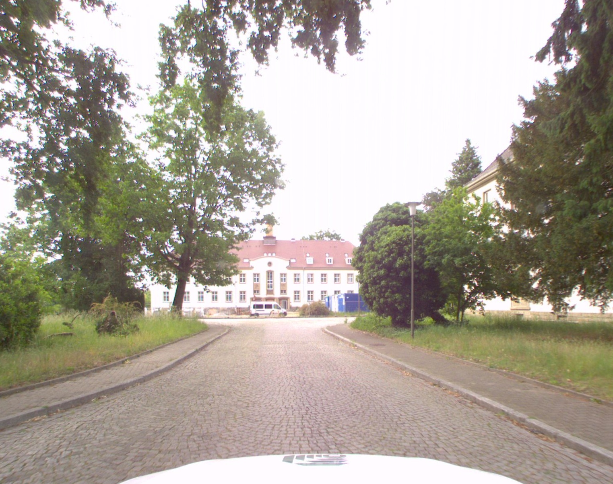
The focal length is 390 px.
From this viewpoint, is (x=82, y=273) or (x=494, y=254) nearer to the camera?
(x=494, y=254)

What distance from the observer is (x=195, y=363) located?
36.0 feet

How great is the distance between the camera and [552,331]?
15327mm

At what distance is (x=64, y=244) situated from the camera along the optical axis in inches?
1489

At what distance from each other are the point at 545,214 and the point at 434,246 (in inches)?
192

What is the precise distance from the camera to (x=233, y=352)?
1351cm

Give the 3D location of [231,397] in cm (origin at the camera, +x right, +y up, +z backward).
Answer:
(-132, -268, -649)

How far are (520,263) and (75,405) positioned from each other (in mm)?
13081

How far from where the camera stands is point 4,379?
7.00 metres

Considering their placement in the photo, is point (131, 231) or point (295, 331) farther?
point (131, 231)

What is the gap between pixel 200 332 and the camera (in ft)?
71.4

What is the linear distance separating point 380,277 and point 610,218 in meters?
9.76

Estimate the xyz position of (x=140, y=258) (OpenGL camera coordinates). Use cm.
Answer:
(-1150, -123, -2735)

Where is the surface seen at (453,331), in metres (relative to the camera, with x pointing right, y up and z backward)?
(5.36, -3.23, -13.81)

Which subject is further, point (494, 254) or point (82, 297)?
point (82, 297)

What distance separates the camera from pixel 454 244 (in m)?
16.6

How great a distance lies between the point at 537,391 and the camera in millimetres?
6661

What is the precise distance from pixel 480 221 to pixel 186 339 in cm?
1481

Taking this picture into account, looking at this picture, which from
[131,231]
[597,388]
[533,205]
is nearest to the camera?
[597,388]

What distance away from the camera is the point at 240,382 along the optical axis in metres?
7.72

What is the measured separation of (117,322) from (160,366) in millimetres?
9860

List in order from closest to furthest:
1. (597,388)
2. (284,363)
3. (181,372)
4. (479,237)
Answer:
(597,388)
(181,372)
(284,363)
(479,237)

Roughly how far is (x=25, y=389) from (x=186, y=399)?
3141 millimetres
